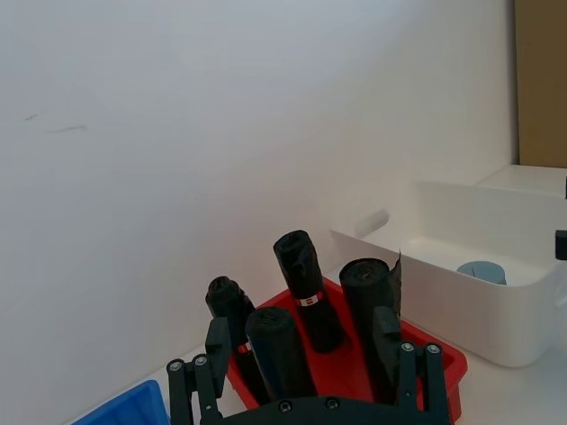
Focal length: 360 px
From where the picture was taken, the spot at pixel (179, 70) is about 46 cm away.
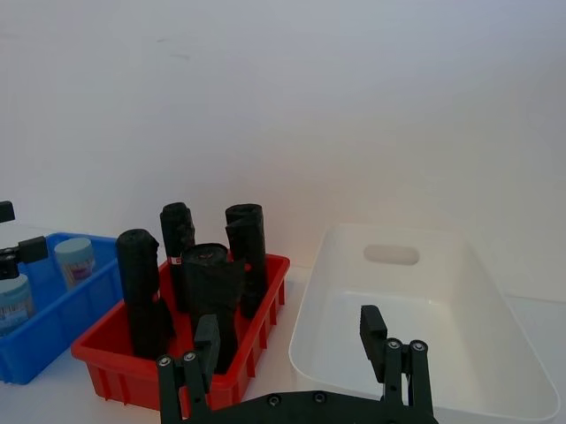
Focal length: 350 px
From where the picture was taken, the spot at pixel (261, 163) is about 57 cm away.
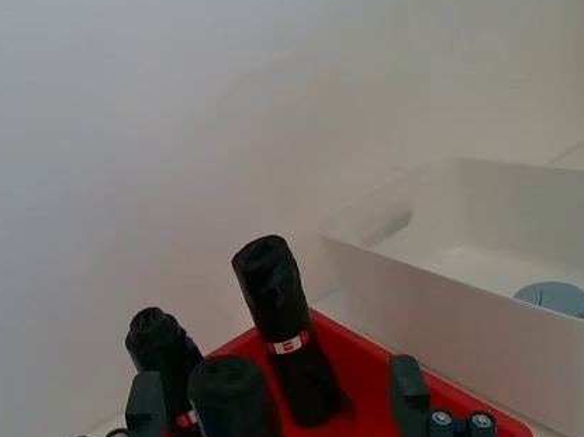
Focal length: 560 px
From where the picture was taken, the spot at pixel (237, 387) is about 27 cm away.
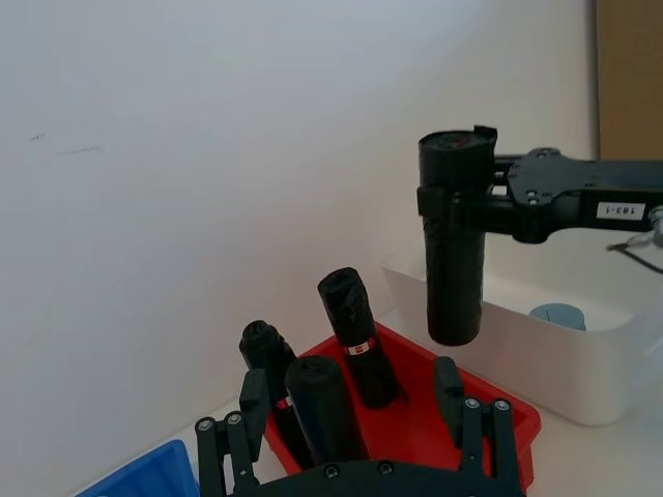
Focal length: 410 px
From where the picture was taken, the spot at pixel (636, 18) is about 69 cm away.
